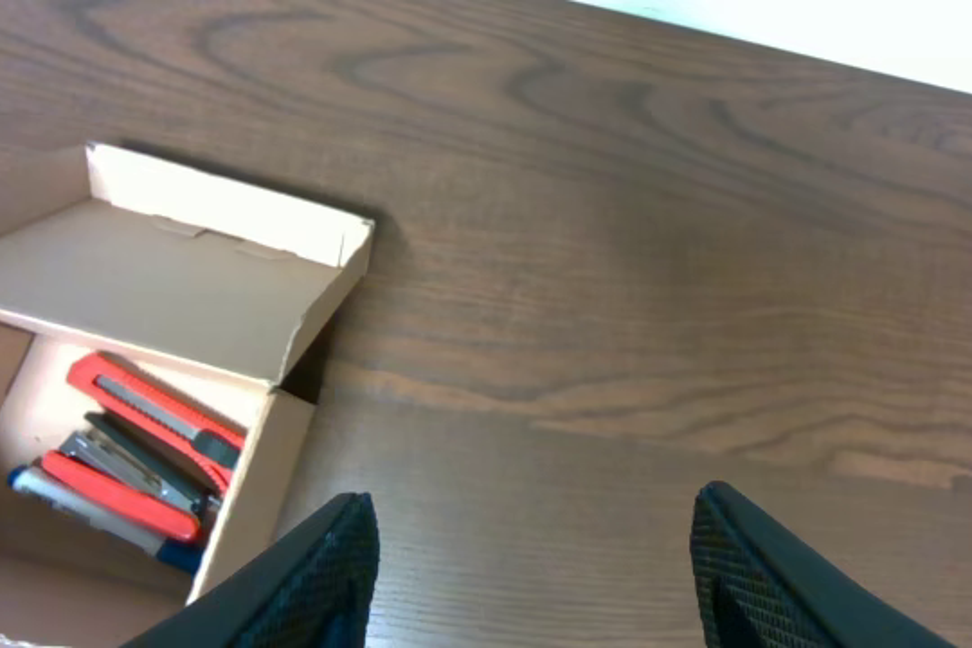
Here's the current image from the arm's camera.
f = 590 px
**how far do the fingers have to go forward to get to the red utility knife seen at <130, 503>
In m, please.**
0.198 m

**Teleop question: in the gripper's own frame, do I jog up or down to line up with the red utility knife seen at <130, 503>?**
down

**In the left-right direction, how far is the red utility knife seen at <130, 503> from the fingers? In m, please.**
0.243 m left

